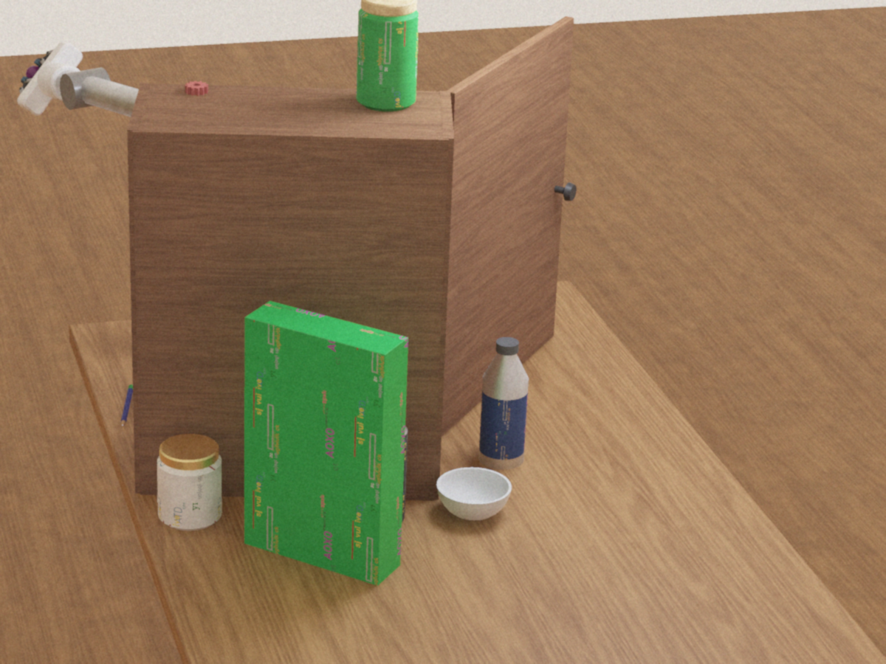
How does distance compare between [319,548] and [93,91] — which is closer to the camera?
[319,548]

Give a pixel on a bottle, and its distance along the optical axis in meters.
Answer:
[503, 409], 3.052 meters

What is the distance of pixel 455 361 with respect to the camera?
10.331ft

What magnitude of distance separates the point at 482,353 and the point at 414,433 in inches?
11.74

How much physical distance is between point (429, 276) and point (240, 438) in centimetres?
33.1

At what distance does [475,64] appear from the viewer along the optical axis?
7514 millimetres

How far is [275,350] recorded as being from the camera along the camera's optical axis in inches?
108.38

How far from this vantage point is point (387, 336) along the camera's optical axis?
107.14 inches

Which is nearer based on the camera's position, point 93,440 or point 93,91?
point 93,91

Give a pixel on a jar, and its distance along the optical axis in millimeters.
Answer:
(189, 482), 2878 millimeters

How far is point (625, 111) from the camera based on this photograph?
716.3 cm

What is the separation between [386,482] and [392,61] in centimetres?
51.9

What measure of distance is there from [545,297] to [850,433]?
202.5cm

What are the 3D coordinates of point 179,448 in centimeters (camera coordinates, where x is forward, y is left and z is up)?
(289.8, 33.0, -14.6)

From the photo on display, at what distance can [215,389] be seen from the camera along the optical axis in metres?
2.930

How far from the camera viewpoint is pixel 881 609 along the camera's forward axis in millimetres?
4574

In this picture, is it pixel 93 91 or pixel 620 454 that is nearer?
pixel 620 454

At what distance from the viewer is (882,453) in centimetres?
517.1

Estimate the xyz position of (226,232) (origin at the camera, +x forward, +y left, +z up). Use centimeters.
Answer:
(283.7, 26.6, 12.3)
